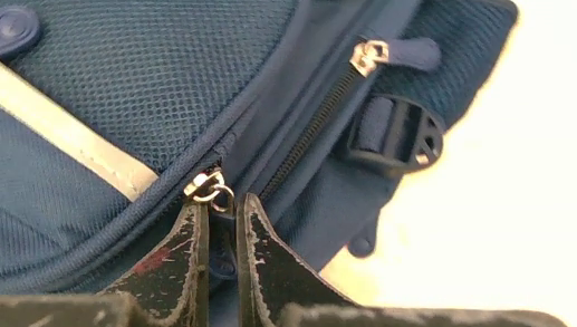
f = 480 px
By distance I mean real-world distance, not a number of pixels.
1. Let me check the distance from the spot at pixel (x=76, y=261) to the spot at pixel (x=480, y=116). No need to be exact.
About 23 centimeters.
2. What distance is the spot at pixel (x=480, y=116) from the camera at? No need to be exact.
About 27 centimeters from the camera.
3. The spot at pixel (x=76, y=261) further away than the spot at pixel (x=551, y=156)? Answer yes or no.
no
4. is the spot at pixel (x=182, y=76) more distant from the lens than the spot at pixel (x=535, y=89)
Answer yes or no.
no
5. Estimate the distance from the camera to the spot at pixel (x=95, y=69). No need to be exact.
About 12 centimeters from the camera.
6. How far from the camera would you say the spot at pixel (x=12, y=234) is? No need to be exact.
It's 11 centimeters away.
